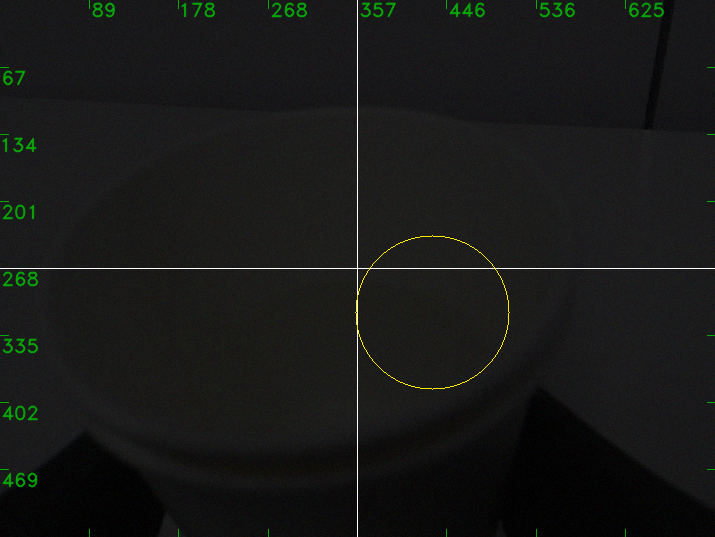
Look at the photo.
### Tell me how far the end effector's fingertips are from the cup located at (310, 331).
0.9 inches.

